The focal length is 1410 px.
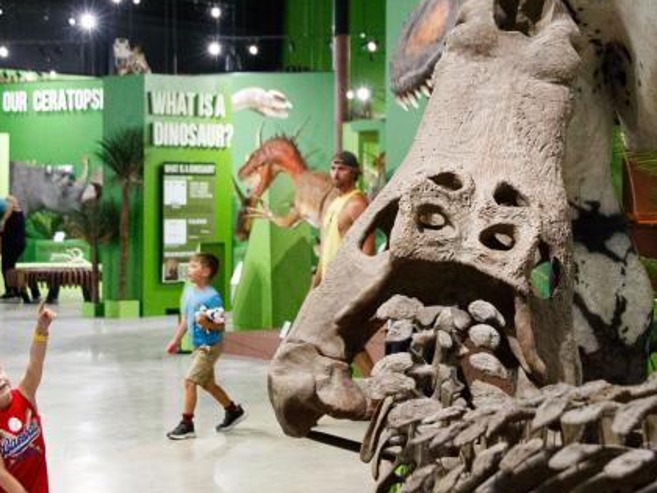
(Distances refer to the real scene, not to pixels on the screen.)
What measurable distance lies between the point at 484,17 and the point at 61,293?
2024cm

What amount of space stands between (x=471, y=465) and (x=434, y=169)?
56 centimetres

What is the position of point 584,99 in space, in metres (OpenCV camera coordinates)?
(0.53, -0.30, 2.93)

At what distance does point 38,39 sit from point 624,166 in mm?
23463

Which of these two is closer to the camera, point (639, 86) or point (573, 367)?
point (573, 367)

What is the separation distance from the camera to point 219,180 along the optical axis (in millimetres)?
18548

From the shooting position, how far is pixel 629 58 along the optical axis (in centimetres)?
290

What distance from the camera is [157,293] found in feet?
59.1

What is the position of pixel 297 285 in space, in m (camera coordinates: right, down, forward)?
(-0.32, 0.41, 14.70)

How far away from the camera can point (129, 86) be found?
17693 mm

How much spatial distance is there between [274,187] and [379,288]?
16.4 metres

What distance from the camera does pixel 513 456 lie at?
1.77 m

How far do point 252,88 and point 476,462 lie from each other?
55.5 ft

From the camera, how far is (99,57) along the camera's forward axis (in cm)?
3043

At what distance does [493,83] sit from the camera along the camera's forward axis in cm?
241

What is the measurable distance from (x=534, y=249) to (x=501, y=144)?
0.23 metres

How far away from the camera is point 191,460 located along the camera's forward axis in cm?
784

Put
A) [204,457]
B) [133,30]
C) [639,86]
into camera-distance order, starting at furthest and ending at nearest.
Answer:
[133,30] > [204,457] > [639,86]

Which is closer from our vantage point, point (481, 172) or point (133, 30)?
point (481, 172)

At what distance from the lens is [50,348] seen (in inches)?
544

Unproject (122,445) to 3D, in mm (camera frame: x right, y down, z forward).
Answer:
(-1218, 1176, 8293)

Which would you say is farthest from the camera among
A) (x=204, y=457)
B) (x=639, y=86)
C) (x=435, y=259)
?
(x=204, y=457)
